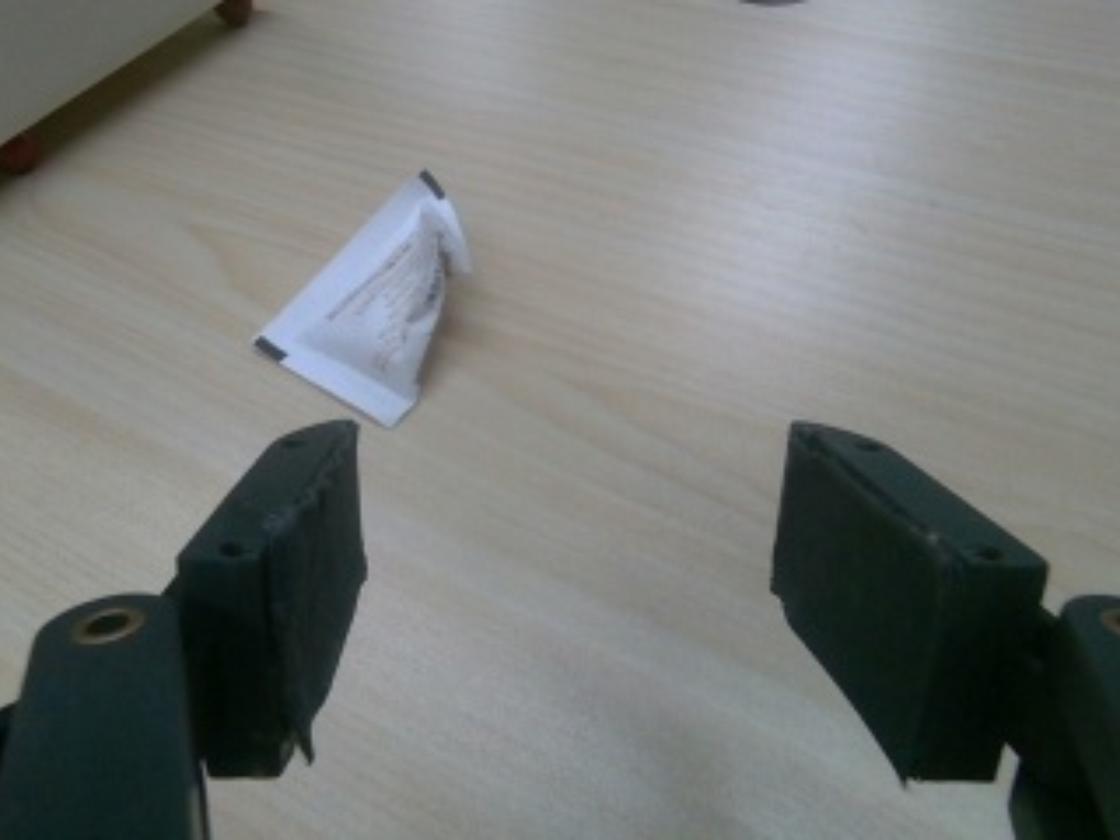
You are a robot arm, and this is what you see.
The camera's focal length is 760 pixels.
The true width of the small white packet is 5.5 cm.
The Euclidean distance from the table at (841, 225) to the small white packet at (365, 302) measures 14.5 cm.
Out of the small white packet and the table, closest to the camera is the small white packet.
